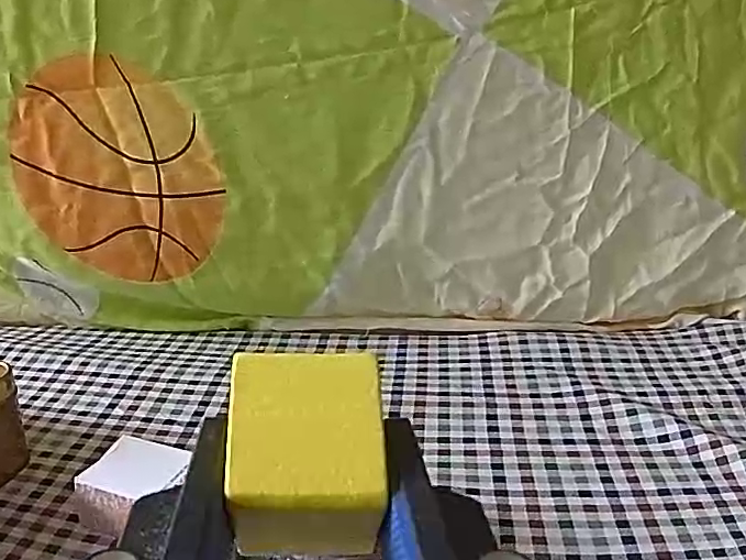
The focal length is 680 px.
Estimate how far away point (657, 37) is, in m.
0.399
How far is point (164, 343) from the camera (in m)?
0.480
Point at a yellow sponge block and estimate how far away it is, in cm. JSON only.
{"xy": [307, 486], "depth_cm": 9.8}
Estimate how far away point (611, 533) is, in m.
0.256
